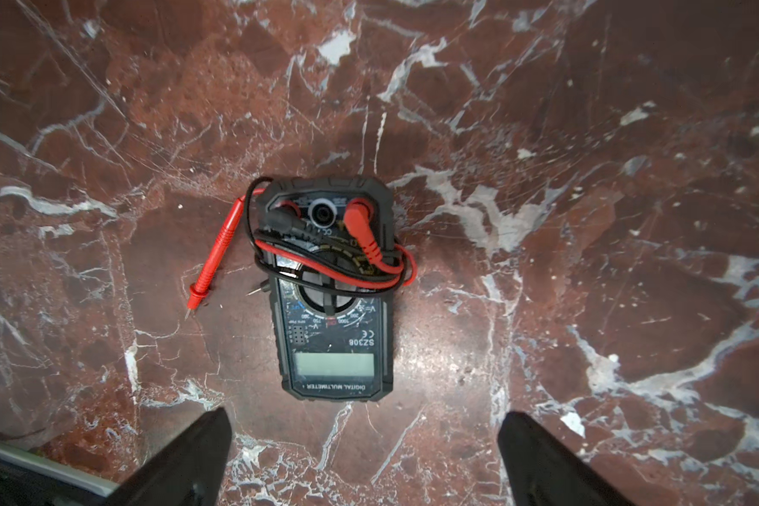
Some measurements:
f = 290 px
The gap between the jaw tips and the dark multimeter is about 6.2cm.
